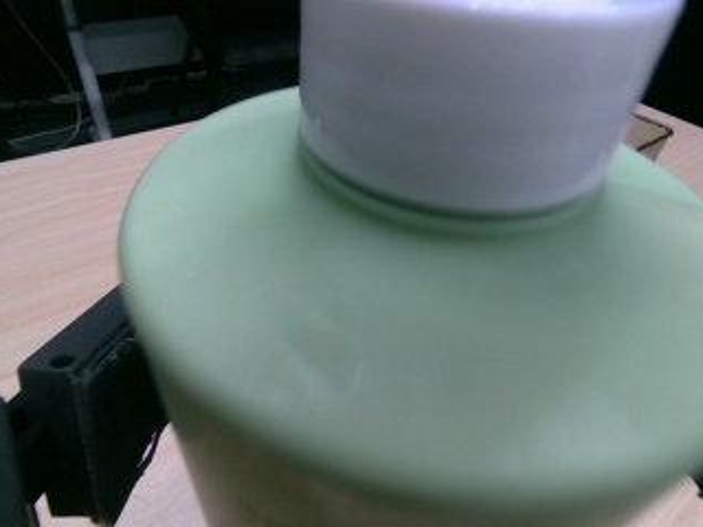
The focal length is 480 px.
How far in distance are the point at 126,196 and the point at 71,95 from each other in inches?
67.52

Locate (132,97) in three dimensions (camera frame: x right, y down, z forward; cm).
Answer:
(-86.3, -65.5, 187.7)

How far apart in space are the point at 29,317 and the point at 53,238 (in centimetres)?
7.3

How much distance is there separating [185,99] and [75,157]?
5.210ft

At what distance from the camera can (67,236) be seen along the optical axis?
0.33 meters

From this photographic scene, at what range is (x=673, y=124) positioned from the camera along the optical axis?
54.4 centimetres

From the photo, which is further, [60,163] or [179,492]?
[60,163]

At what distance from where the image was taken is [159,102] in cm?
186.0

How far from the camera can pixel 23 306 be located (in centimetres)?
27.8

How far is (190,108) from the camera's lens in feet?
5.95

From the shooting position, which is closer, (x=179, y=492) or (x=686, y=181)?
(x=179, y=492)

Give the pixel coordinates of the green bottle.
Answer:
[438,330]

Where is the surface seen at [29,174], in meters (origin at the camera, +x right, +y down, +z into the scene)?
(-0.257, -0.071, 0.379)

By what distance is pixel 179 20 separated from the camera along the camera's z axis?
156.5cm

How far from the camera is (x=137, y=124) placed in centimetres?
172.0

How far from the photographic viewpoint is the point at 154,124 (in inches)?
67.96

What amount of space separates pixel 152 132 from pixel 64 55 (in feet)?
5.17
